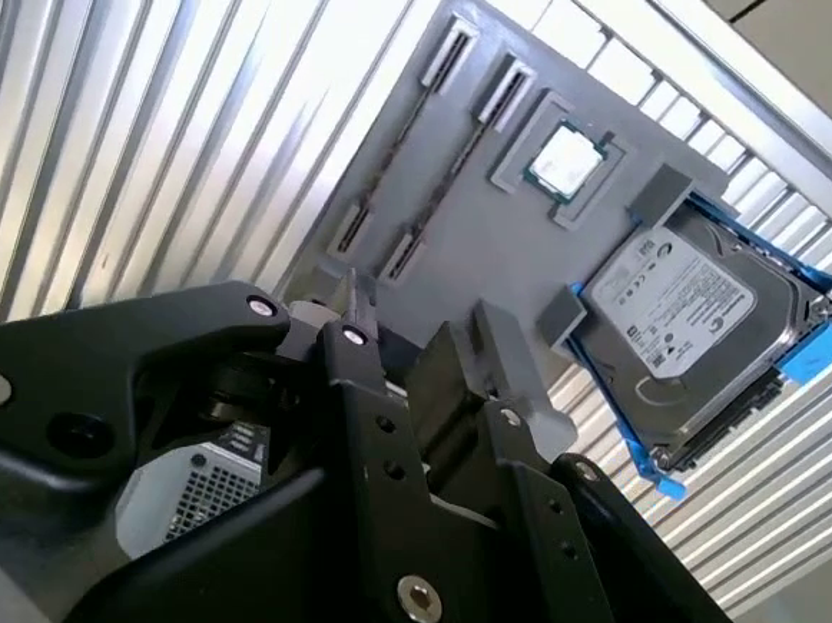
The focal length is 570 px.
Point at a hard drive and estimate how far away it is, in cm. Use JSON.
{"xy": [698, 314], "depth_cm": 27.8}
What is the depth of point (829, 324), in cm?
22.1
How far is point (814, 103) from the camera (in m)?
0.327
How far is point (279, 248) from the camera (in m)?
0.372
